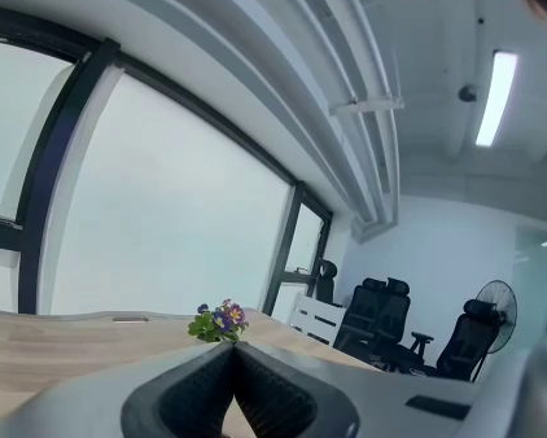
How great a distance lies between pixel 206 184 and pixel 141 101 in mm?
573

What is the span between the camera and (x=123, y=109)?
0.702 m

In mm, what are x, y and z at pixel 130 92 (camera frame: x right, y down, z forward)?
(-638, -645, 713)

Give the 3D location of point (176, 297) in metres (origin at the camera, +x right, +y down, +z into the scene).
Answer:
(-0.564, 0.464, 0.998)

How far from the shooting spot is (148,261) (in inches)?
33.62

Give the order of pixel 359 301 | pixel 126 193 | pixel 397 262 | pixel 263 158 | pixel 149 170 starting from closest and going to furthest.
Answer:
pixel 126 193
pixel 149 170
pixel 263 158
pixel 359 301
pixel 397 262

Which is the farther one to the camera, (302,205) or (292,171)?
(302,205)

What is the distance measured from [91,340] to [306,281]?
2.165 metres

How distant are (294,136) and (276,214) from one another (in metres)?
0.695

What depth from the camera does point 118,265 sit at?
28.59 inches

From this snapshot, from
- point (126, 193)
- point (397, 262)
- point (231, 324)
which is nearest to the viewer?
point (231, 324)

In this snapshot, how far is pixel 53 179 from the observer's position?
0.427 meters

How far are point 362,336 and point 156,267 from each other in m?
1.419

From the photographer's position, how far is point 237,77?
0.807 meters

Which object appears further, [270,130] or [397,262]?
[397,262]

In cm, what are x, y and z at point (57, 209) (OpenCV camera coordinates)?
(-85.6, -7.9, 50.0)

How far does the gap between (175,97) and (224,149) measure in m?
0.432

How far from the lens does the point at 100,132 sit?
629 millimetres

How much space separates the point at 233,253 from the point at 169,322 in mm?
818

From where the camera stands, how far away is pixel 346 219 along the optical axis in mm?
2455

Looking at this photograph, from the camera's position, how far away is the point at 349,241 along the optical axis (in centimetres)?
239.7

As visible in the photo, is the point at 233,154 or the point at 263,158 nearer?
the point at 233,154

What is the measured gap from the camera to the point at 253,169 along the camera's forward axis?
1.441 m
